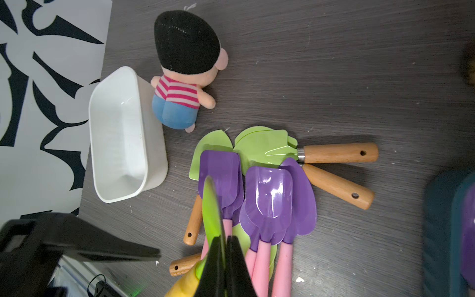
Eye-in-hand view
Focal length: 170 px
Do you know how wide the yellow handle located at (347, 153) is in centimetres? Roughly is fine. 2 centimetres
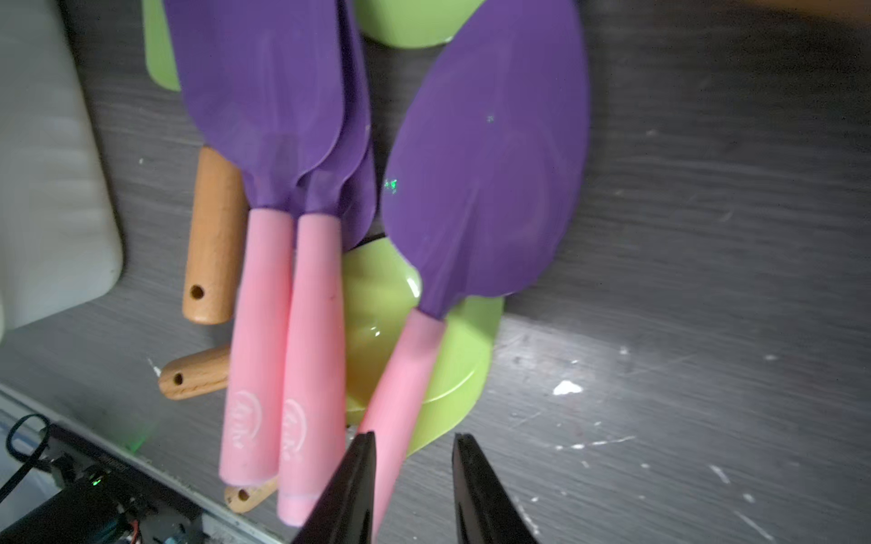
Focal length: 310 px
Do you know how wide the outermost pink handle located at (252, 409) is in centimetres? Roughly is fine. 2 centimetres
